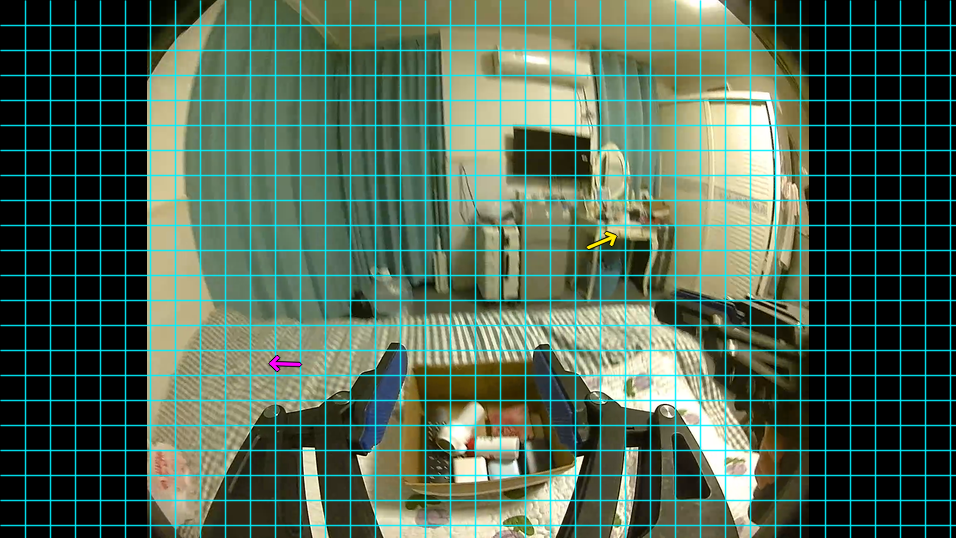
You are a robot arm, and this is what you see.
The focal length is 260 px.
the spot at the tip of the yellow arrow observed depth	182.5 cm
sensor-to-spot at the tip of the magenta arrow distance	46.2 cm
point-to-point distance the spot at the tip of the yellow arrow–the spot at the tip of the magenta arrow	224.2 cm
